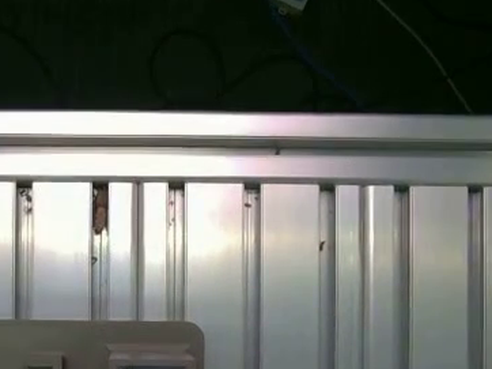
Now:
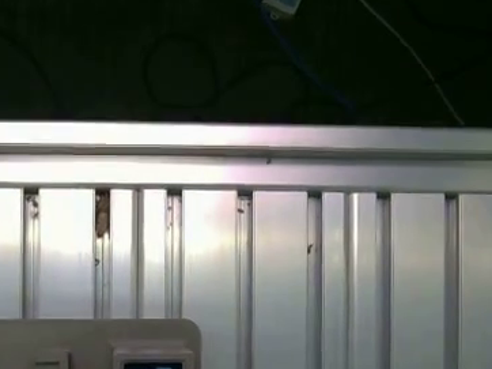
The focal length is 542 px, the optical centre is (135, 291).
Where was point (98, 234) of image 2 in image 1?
[96, 231]
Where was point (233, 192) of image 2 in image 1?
[239, 185]
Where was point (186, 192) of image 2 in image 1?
[189, 186]
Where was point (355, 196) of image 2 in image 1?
[371, 189]
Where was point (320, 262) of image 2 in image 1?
[333, 260]
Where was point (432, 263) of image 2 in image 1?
[454, 261]
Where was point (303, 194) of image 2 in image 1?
[315, 187]
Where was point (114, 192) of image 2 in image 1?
[113, 186]
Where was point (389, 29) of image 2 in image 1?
[401, 24]
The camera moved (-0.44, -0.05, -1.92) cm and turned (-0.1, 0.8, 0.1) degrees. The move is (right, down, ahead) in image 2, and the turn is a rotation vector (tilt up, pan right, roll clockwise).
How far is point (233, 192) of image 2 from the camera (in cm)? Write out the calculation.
Match in image 1: (239, 185)
Lens distortion: small
With the camera's turn undone = (239, 185) rotated by (0.1, -0.8, -0.1) degrees = (231, 184)
Disparity in y = 184 − 192 = -8 px, too small to triangulate
Estimated depth ≈ 30.4 cm
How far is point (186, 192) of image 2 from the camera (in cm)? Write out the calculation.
Match in image 1: (189, 186)
Lens distortion: small
With the camera's turn undone = (189, 186) rotated by (0.1, -0.8, -0.1) degrees = (181, 185)
Disparity in y = 185 − 192 = -7 px, too small to triangulate
Estimated depth ≈ 30.3 cm
